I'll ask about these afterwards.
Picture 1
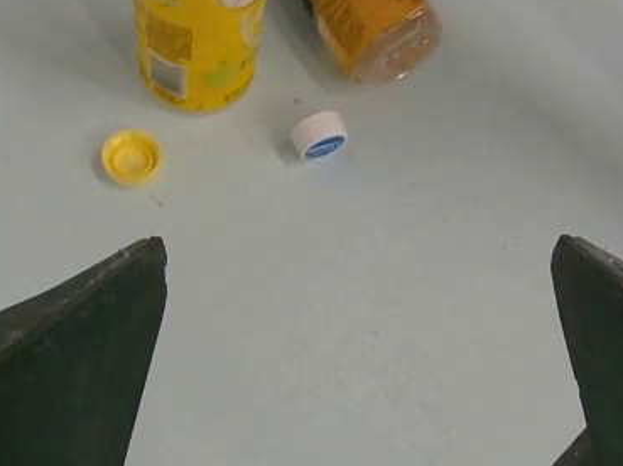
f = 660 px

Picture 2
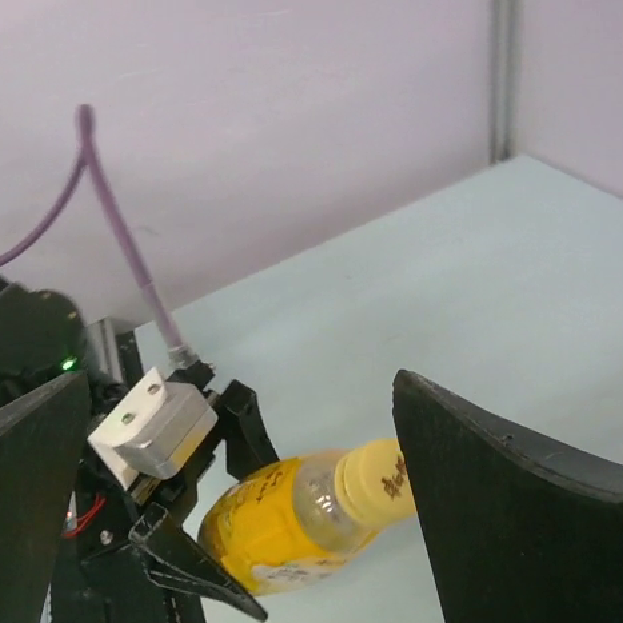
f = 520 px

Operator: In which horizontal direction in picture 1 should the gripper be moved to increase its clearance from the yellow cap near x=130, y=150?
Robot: Right.
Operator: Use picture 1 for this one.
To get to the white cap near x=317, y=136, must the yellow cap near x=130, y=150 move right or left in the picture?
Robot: Right.
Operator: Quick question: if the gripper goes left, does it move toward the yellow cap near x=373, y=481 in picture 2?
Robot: No.
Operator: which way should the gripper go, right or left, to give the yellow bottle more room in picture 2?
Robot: Left.
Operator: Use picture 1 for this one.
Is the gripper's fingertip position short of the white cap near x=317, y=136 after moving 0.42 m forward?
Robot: No.
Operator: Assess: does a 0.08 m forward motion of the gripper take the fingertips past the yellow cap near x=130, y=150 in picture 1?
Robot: No.
